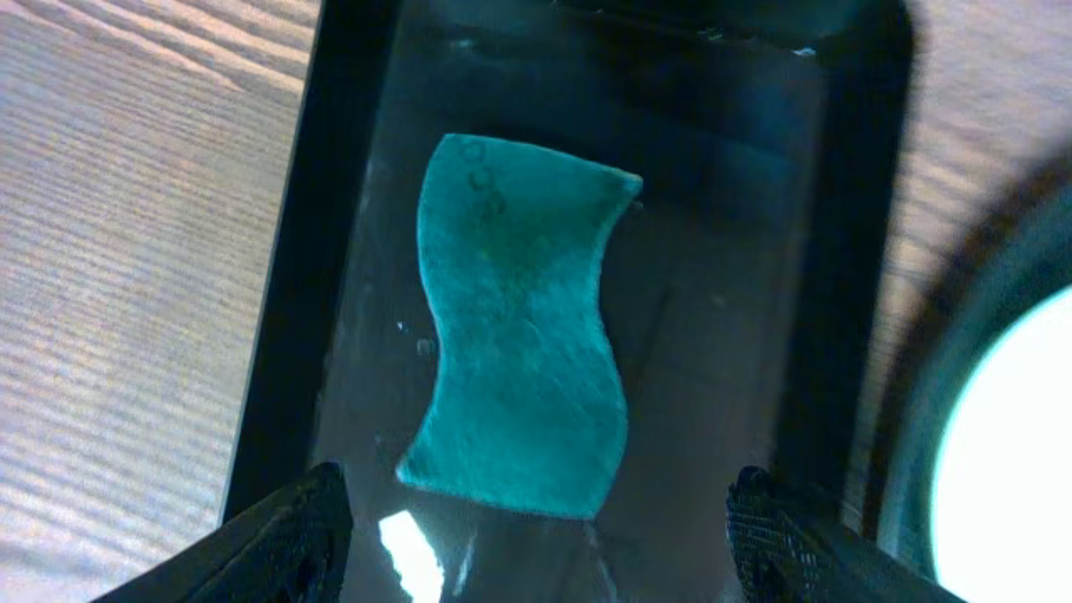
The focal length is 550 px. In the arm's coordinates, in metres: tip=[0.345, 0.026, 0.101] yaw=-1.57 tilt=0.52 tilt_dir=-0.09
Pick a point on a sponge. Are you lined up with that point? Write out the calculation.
Sponge: at (520, 444)
Going straight down, the gripper lands at: (524, 423)
Offset right in the picture ≈ -0.002 m
Offset up in the picture ≈ -0.007 m
Picture right, in the arm's axes = (cos(yaw), sin(yaw)) = (cos(-1.57), sin(-1.57)) = (0.001, -1.000)
Picture up, in the arm's axes = (-sin(yaw), cos(yaw)) = (1.000, 0.001)
Move = offset right * picture right + offset up * picture up = -0.002 * (0.001, -1.000) + (-0.007) * (1.000, 0.001) = (-0.007, 0.002) m
Target = tip + move = (0.345, 0.026) + (-0.007, 0.002) = (0.338, 0.028) m
Distance to move = sqrt((-0.007)^2 + 0.002^2) = 0.007 m
Lined up (within 0.02 m)? 0.007 < 0.02, so yes
